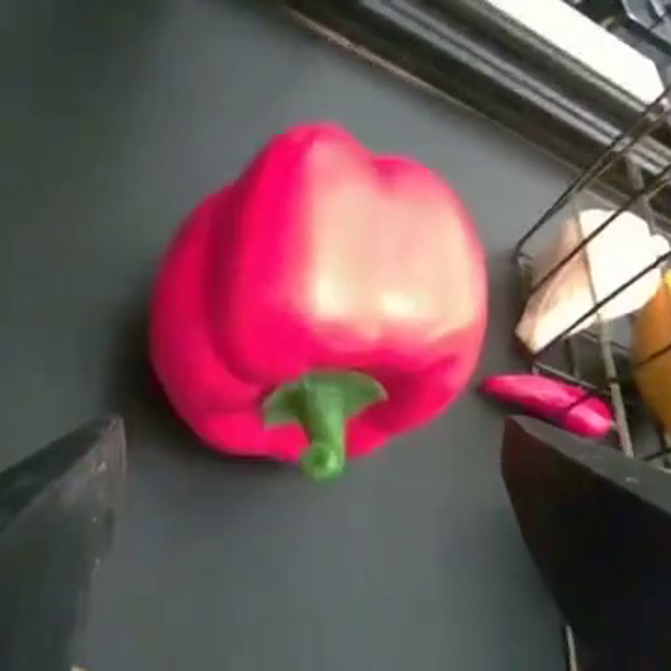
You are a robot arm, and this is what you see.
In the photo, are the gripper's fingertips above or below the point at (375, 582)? above
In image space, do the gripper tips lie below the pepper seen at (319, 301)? yes
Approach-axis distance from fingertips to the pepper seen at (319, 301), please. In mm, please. 18 millimeters
